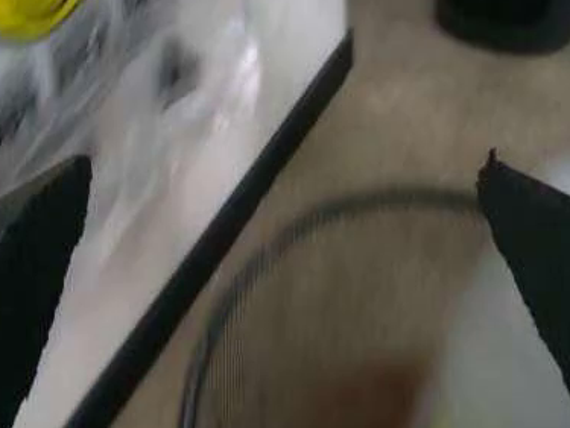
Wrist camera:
the spot at 373,135 distance from lens	76 cm.
the spot at 329,49 observed depth	75 cm.
farther from camera (the spot at 207,61 vs the spot at 441,131)	The spot at 441,131.
